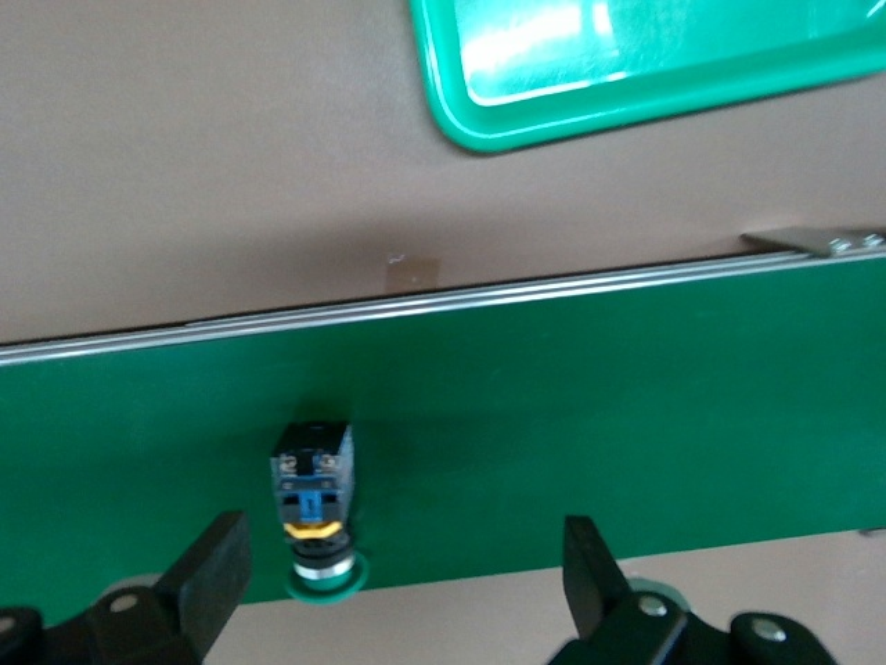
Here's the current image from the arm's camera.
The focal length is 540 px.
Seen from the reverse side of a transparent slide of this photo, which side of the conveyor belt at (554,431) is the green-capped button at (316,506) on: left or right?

Right

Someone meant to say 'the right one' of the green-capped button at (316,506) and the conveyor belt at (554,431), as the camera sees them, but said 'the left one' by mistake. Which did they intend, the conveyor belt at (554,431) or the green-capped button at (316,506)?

The conveyor belt

